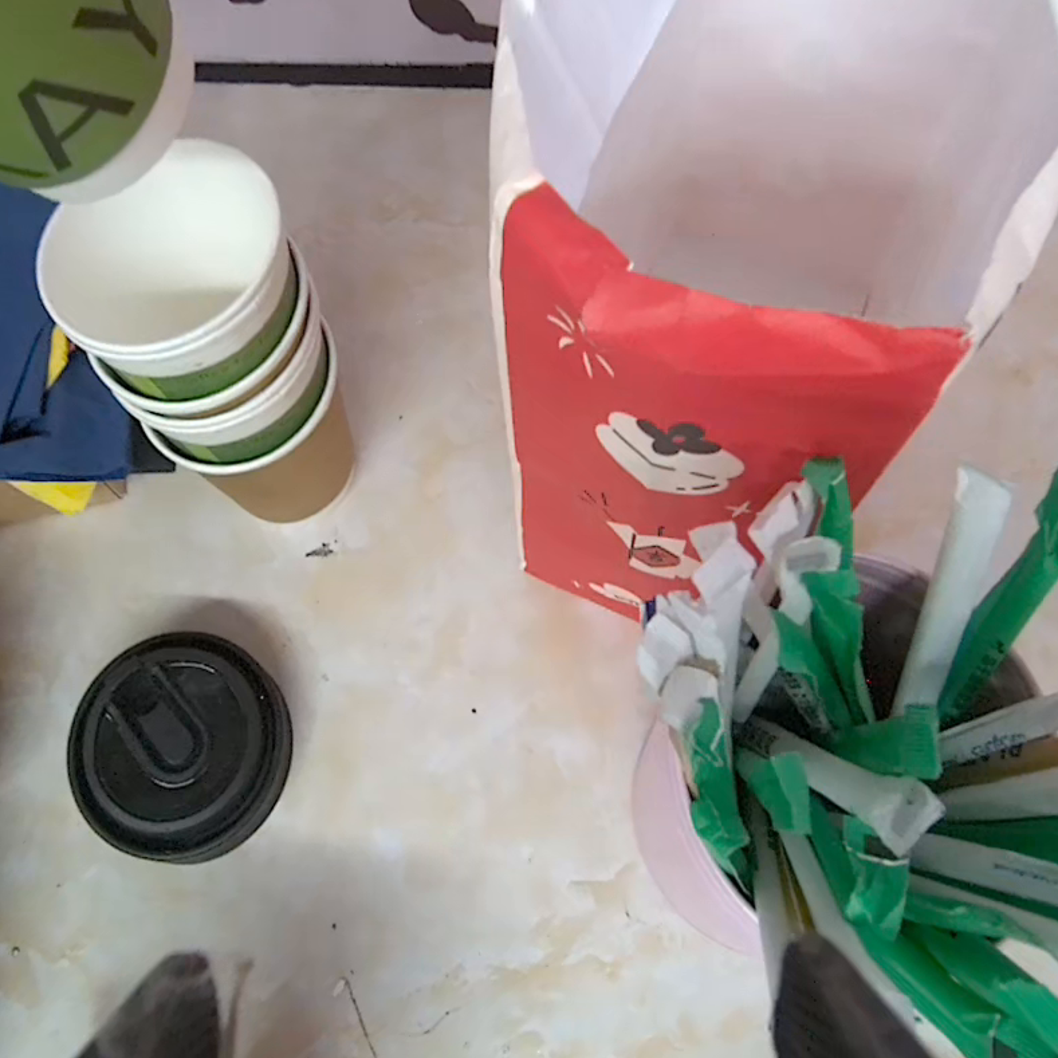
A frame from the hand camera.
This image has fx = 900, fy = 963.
position of the black lid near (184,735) wrt camera, x right, y down, z forward, units centimeters?
(-12.7, 10.2, 37.5)
